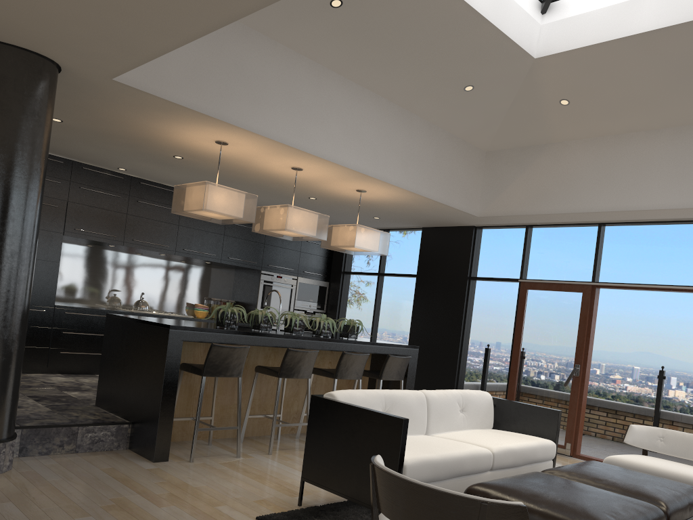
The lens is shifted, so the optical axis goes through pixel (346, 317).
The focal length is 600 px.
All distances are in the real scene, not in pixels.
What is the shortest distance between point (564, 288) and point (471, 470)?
389cm

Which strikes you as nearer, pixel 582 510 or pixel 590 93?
pixel 582 510

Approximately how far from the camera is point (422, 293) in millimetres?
8604

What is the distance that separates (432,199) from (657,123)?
2.35 m

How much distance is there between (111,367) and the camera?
527 centimetres

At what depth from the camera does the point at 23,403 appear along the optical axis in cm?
513

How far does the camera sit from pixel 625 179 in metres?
6.21

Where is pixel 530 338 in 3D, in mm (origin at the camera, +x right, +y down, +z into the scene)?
(2279, 258, 7382)

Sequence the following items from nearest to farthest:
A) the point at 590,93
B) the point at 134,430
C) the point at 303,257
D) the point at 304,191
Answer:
1. the point at 134,430
2. the point at 590,93
3. the point at 304,191
4. the point at 303,257

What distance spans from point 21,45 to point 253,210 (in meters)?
2.19

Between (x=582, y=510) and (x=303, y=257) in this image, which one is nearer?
(x=582, y=510)

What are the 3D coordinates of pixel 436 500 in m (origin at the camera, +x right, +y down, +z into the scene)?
(0.35, 0.71, 2.31)

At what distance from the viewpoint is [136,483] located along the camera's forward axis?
13.3 feet

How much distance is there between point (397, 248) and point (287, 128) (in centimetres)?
414

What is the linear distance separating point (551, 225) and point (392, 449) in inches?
192

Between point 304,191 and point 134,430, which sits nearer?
point 134,430

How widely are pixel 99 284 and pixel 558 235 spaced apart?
235 inches

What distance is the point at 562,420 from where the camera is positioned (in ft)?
23.0

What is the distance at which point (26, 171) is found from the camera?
3.86 m

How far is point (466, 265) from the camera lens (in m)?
8.11

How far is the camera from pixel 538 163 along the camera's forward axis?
6928mm

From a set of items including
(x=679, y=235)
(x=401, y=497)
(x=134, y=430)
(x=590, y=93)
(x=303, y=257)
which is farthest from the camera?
(x=303, y=257)

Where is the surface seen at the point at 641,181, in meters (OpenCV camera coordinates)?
(3.01, -1.39, 6.10)
